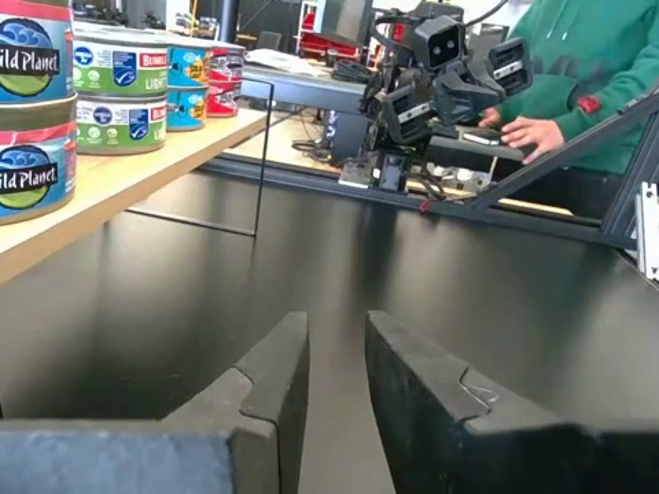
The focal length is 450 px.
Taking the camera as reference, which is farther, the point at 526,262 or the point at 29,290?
the point at 526,262

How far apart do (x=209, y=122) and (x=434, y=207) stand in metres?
0.475

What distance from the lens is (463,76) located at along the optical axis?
54.1 centimetres

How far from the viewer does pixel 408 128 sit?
0.592m

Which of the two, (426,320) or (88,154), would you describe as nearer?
(88,154)

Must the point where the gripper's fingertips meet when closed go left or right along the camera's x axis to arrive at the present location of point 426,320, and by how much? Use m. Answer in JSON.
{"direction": "right", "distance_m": 0.095}

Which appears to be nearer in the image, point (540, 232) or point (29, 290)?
point (29, 290)

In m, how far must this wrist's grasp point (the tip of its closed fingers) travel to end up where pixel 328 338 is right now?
0.296

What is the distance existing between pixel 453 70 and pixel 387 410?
0.534 meters

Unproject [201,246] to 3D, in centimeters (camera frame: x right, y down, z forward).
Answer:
(-15.4, -0.1, 52.2)

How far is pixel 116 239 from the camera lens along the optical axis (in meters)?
0.499

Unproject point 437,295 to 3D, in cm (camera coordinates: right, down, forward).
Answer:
(12.0, 5.5, 50.9)

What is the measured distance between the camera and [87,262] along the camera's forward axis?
0.442 metres

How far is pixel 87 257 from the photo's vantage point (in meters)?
0.453

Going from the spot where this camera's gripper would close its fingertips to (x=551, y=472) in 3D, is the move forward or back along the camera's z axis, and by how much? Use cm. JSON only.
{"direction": "back", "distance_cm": 6.9}

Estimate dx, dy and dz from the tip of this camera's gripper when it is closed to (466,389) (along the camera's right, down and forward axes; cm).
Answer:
(1.8, 0.1, -4.2)

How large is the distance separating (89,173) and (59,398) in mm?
162

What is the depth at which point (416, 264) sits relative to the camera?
0.578 metres

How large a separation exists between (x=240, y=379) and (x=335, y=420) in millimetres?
264

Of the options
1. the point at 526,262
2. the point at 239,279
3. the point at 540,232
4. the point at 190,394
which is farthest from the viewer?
the point at 540,232

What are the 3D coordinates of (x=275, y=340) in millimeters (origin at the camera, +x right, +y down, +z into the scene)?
(-11, 18, 85)

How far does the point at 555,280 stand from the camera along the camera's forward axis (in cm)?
59.9

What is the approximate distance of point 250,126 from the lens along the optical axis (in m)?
0.436

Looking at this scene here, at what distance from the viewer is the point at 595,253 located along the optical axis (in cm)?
71.8

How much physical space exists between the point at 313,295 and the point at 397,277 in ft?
0.391

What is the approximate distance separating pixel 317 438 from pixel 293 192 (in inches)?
20.29

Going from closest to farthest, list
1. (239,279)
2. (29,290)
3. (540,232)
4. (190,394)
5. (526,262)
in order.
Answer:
(190,394) → (29,290) → (239,279) → (526,262) → (540,232)
